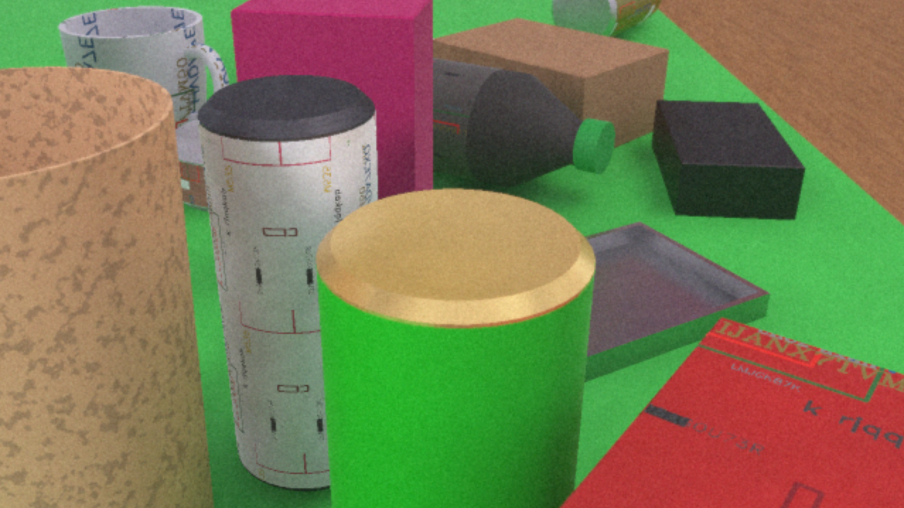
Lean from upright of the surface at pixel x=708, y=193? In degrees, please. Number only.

0

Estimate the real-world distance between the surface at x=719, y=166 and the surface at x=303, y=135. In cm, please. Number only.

31.4

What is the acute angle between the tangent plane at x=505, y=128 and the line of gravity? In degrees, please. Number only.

19

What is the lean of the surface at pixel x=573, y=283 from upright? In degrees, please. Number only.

44

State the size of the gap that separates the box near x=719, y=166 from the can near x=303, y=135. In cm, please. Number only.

24.6

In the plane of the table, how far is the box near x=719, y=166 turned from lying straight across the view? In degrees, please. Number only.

86

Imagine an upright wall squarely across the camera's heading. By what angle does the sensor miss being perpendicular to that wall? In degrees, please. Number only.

63

